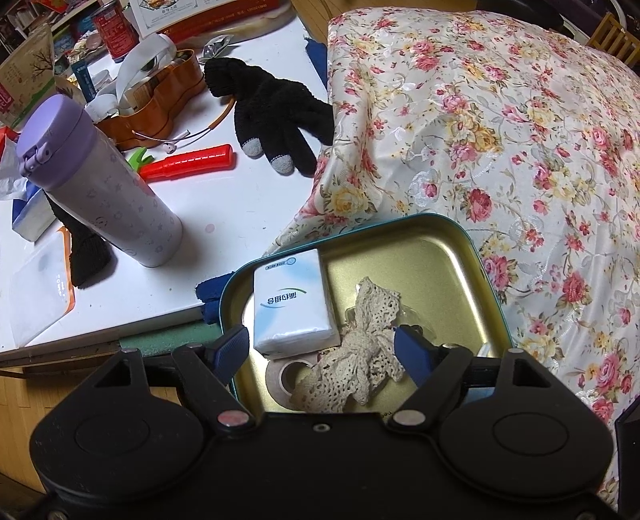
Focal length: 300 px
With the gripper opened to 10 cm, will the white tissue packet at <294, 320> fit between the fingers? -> yes
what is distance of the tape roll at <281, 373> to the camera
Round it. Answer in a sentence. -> The camera is separated from the tape roll at <281, 373> by 19 cm.
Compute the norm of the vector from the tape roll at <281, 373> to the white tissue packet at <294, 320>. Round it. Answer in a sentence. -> A string stretched from the tape roll at <281, 373> to the white tissue packet at <294, 320> would measure 4 cm.
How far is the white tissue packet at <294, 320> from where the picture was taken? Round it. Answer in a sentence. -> The range from the camera to the white tissue packet at <294, 320> is 18 cm.
